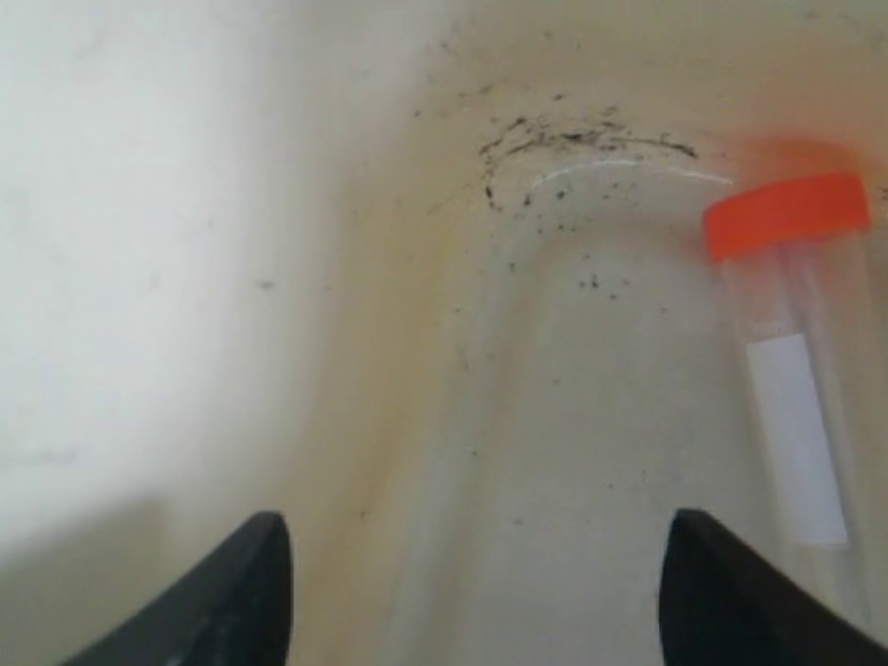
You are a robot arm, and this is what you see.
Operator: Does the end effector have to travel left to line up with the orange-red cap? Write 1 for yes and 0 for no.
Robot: 0
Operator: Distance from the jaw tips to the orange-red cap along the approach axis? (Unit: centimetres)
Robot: The remaining forward travel before the fingers are even with the orange-red cap is 7.6 cm.
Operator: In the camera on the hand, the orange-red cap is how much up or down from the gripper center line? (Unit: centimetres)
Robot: In end-effector coordinates, the vertical delta from the gripper's pointing axis to the orange-red cap is 4.1 cm up.
